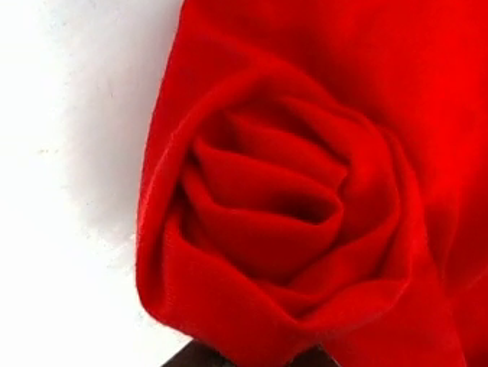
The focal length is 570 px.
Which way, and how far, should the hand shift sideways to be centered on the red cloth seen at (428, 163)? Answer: 4.1 cm right
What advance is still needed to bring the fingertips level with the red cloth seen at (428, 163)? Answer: 3.0 cm
